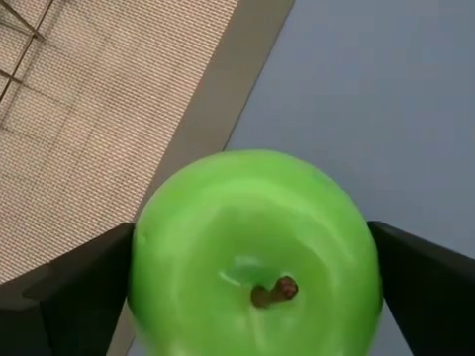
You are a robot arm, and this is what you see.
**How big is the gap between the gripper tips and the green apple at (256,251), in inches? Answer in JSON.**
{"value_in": 1.3}

